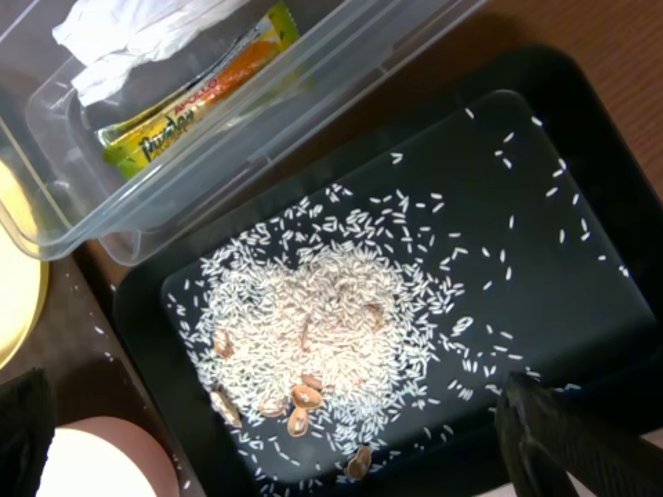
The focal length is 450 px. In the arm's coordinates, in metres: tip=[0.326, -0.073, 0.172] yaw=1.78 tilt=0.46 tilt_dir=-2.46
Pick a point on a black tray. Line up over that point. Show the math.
Black tray: pixel (636, 359)
Going straight down, the gripper lands at: (338, 299)
Offset right in the image ≈ 0.156 m
Offset up in the image ≈ -0.027 m
Image right, in the arm's axes = (cos(yaw), sin(yaw)) = (cos(1.78), sin(1.78)) = (-0.208, 0.978)
Image up, in the arm's axes = (-sin(yaw), cos(yaw)) = (-0.978, -0.208)
Move = offset right * image right + offset up * image up = 0.156 * (-0.208, 0.978) + (-0.027) * (-0.978, -0.208) = (-0.006, 0.158) m
New position = tip + move = (0.326, -0.073) + (-0.006, 0.158) = (0.320, 0.085) m
Length of the move = sqrt((-0.006)^2 + 0.158^2) = 0.158 m
Lined up before the move (within 0.02 m)? 0.158 >= 0.02, so no
